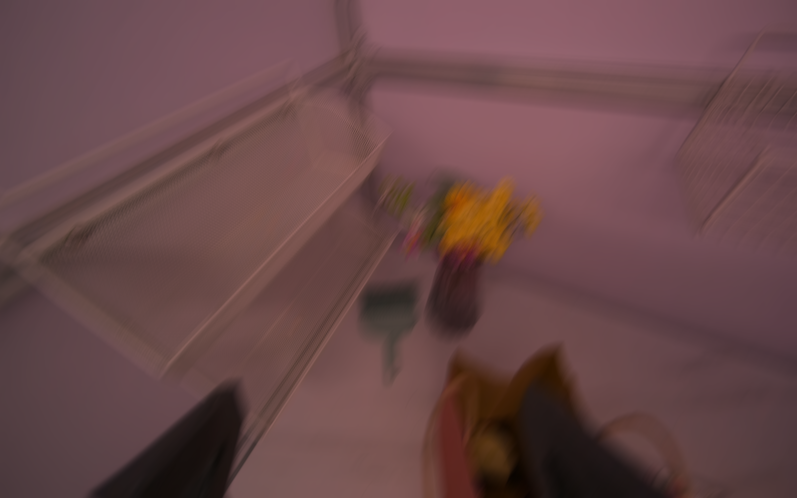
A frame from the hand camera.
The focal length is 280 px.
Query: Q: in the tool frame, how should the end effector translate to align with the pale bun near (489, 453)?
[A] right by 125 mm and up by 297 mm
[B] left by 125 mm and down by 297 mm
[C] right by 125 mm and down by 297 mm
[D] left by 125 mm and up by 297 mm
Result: C
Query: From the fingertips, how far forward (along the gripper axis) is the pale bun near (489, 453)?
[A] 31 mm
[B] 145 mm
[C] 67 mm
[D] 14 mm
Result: B
